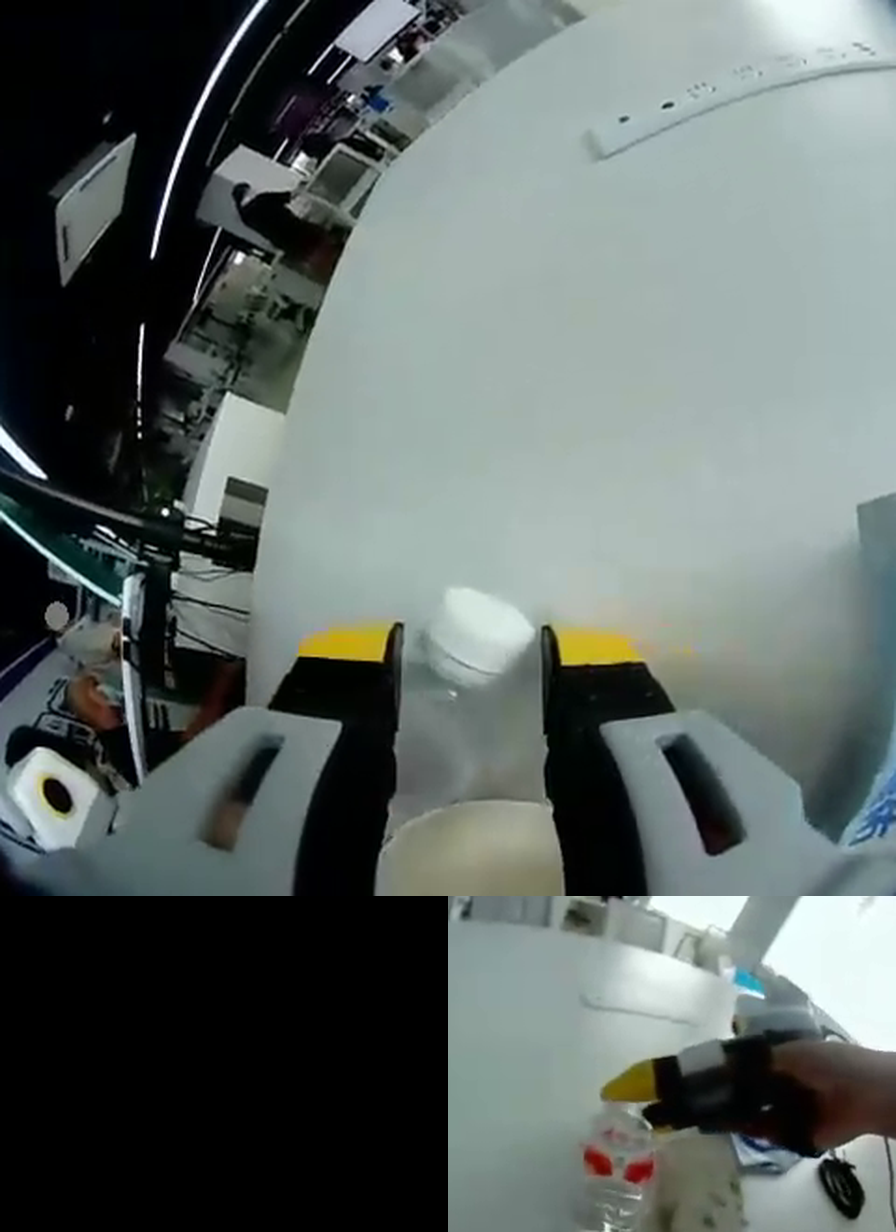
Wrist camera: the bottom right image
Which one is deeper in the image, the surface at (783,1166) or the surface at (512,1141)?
the surface at (783,1166)
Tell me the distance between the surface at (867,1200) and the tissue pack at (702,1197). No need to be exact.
43 cm
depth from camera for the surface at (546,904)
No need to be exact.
132 cm
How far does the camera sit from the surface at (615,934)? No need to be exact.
151 cm
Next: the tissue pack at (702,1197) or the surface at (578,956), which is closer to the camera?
the tissue pack at (702,1197)
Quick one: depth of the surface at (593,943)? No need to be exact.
88 cm
